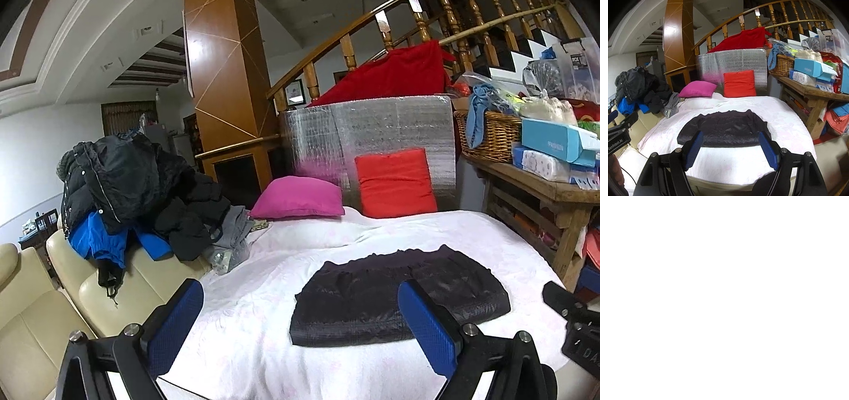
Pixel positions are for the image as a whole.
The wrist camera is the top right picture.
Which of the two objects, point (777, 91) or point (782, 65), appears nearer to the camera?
point (782, 65)

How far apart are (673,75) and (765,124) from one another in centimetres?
133.4

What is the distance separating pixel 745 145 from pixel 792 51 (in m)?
0.90

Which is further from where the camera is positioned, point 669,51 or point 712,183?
point 669,51

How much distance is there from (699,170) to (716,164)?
0.09 metres

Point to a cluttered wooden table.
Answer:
(811, 92)

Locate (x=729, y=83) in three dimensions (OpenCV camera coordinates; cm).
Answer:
(-1.0, -30.3, 120.2)

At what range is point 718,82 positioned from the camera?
135.2 cm

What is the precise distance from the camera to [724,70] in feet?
4.11

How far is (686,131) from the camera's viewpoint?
0.55 m

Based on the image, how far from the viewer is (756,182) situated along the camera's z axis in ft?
0.87

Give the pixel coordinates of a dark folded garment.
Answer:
(725, 129)

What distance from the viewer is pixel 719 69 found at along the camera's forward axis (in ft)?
4.09

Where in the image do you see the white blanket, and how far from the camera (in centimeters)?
[728,159], 38.6 centimeters

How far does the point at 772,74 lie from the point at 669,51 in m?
1.45

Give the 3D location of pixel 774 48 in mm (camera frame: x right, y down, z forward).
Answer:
(441, -567, 705)

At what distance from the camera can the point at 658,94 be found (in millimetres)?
770

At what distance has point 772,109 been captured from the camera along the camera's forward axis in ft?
2.51

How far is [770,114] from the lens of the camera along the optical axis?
694mm

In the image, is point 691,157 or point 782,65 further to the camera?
point 782,65
